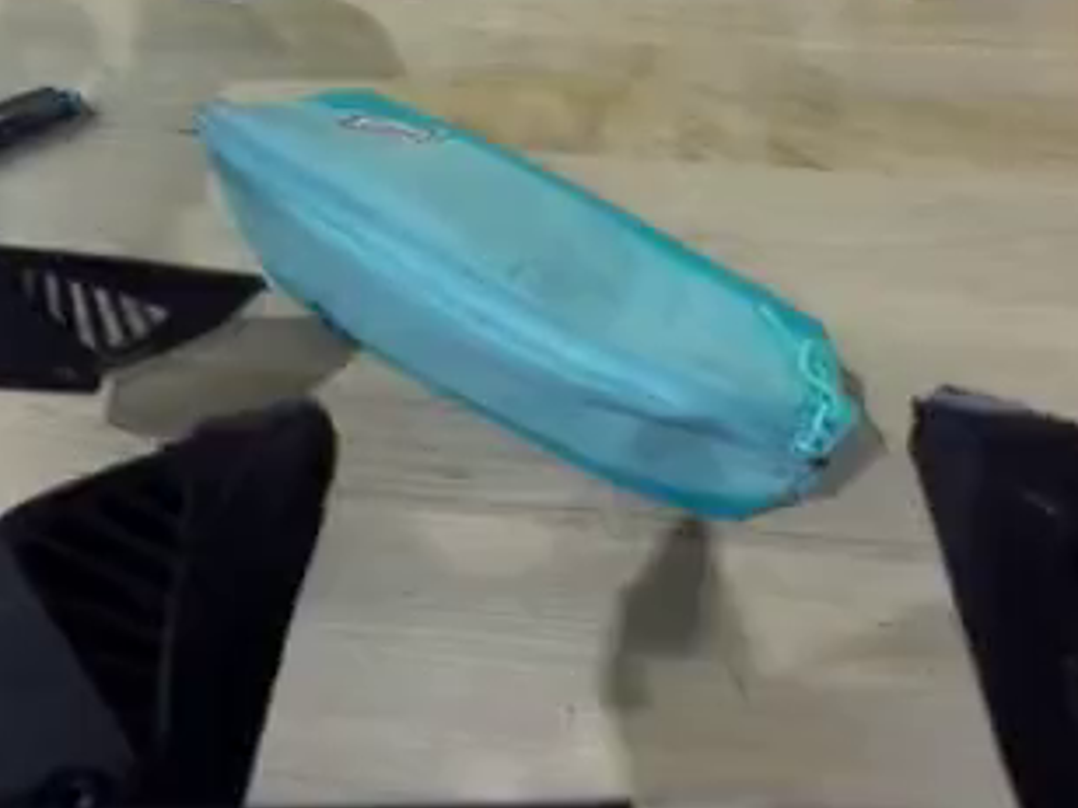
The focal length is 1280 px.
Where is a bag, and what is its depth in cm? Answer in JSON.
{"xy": [533, 302], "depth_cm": 36.8}
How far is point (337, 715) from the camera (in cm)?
43.8
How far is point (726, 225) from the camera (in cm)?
46.2
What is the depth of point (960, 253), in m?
0.448
